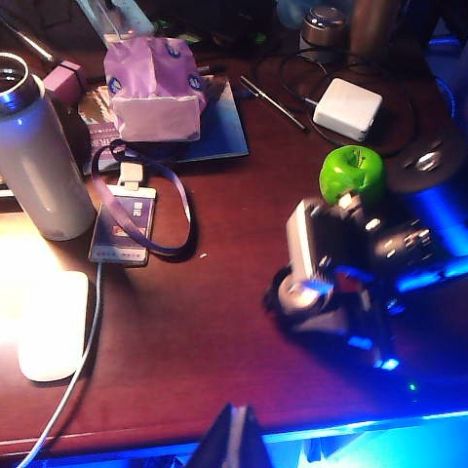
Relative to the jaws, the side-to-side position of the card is 17.1 cm to the left.
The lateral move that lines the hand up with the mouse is 21.5 cm to the left.
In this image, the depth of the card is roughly 50.6 cm.
